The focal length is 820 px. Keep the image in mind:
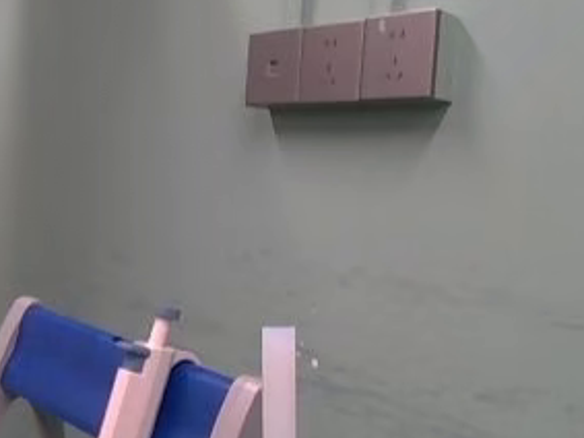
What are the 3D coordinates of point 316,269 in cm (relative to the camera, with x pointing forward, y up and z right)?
(91.9, -5.7, 2.6)

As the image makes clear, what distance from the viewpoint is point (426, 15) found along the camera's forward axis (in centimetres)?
78.8

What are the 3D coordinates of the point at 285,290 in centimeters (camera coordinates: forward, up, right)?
(95.0, -8.3, -0.9)

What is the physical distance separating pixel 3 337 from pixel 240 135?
452 millimetres

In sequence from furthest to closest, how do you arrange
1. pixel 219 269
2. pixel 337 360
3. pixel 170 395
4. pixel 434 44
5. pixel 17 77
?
pixel 17 77 > pixel 219 269 > pixel 337 360 > pixel 434 44 > pixel 170 395

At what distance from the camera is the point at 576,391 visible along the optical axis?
2.351 ft

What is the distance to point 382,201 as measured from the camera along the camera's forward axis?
86.4cm

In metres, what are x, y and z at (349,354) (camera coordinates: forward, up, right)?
(0.882, -0.146, 0.061)

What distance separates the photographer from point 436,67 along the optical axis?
784 millimetres

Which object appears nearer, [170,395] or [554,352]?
[170,395]

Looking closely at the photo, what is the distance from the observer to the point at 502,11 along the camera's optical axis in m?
0.779

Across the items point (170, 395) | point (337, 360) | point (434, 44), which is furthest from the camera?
point (337, 360)

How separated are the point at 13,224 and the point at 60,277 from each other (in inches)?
7.30

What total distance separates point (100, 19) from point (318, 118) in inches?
19.14

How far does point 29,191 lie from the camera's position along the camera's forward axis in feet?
4.459

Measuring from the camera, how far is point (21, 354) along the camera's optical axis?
63.0 cm

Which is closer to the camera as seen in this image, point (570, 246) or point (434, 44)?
point (570, 246)

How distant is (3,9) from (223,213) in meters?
0.719

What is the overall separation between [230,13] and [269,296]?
14.27 inches

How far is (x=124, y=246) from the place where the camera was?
1.168 meters

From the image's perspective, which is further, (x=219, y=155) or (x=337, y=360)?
(x=219, y=155)

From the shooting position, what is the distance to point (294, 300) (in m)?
0.939

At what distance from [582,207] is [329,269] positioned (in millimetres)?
288
